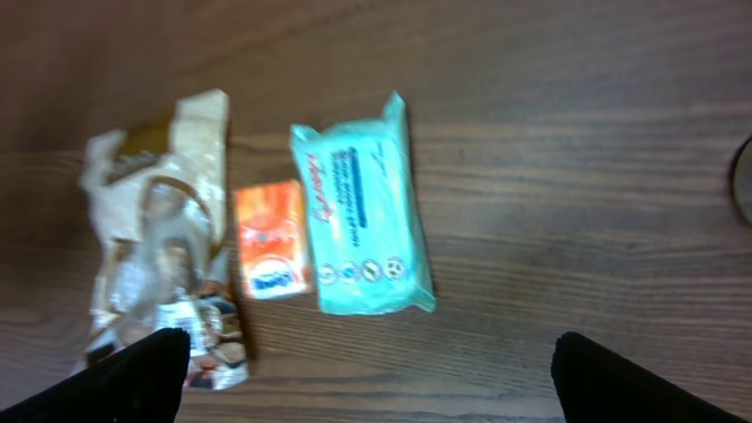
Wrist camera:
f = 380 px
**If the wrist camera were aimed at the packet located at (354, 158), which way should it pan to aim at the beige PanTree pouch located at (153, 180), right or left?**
left

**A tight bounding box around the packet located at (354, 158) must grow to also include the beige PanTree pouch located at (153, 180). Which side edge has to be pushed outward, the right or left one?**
left

